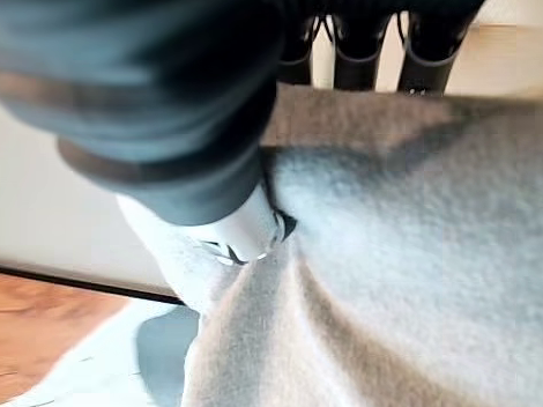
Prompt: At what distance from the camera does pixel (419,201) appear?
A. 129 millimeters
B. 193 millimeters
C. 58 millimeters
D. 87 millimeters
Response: D

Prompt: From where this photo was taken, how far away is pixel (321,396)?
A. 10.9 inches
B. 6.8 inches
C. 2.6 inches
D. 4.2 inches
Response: D

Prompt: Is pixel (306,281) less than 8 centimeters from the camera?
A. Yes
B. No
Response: B

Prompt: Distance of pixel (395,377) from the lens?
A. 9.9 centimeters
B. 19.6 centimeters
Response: A

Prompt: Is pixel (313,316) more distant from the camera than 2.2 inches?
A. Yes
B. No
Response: A

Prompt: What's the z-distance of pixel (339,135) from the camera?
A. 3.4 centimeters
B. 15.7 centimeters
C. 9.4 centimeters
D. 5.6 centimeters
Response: C

